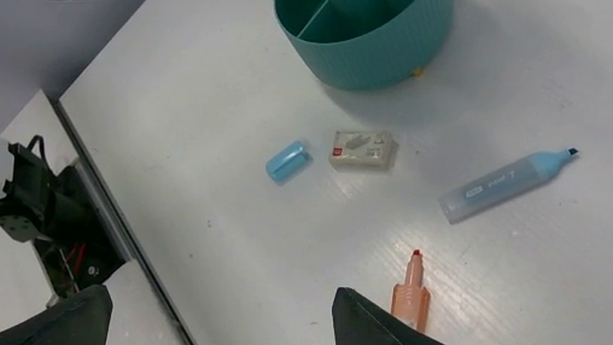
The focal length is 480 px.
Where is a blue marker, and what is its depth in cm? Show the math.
Pixel: (538, 168)
Edge pixels: (504, 167), (516, 195)
Apparent size = sqrt((516 - 504)^2 + (195 - 167)^2) = 30 px
Real size: about 2.4 cm
Distance from the camera = focal length * real size / apparent size = 480 * 2.4 / 30 = 38.4 cm
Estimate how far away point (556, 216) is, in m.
0.353
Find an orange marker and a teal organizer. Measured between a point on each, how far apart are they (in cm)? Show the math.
Orange marker: pixel (410, 303), depth: about 37.5 cm
Teal organizer: pixel (393, 23), depth: about 37.0 cm
Gap in the image plane: about 22.1 cm
Depth gap = 37.5 - 37.0 = 0.5 cm
Straight-line distance = sqrt(gap in the image plane^2 + depth gap^2) = sqrt(22.1^2 + 0.5^2) = 22.1 cm
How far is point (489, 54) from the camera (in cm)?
41.7
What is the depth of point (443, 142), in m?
0.414
